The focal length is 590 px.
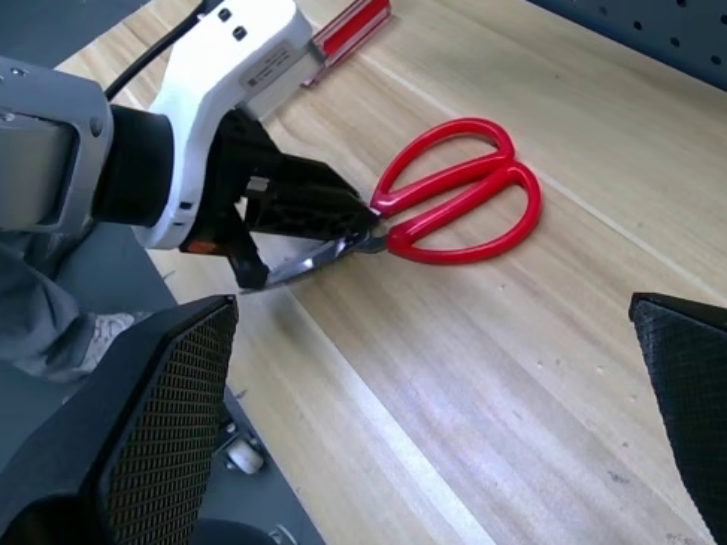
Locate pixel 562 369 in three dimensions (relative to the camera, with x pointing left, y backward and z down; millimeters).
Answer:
(-88, -261, 43)

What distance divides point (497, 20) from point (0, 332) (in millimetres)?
986

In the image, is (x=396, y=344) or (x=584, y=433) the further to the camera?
(x=396, y=344)

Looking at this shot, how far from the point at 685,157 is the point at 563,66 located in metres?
0.098

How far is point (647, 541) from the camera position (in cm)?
22.0

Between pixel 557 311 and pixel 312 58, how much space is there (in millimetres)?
160

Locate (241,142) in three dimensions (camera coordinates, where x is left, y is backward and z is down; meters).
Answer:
(0.054, -0.258, -0.057)

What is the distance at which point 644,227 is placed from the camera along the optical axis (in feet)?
0.928

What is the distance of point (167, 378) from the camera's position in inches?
2.84

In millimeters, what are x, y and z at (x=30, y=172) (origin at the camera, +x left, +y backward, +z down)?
(123, -217, -37)

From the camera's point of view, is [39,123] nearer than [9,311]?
Yes

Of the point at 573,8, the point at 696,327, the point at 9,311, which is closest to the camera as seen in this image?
the point at 696,327

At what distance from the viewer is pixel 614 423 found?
24.3cm

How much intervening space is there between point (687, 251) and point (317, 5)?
1.150 feet

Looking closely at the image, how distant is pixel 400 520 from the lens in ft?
0.823

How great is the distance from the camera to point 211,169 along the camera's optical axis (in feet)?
0.853

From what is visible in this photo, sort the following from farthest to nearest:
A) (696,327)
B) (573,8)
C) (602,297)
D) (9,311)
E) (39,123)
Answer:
(9,311)
(573,8)
(602,297)
(39,123)
(696,327)

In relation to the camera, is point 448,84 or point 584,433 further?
point 448,84

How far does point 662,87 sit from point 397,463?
0.251 meters

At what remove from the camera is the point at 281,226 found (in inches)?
11.59

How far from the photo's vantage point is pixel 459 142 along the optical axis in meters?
0.352

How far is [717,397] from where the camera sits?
0.077 m

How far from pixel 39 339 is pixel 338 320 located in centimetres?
93.3
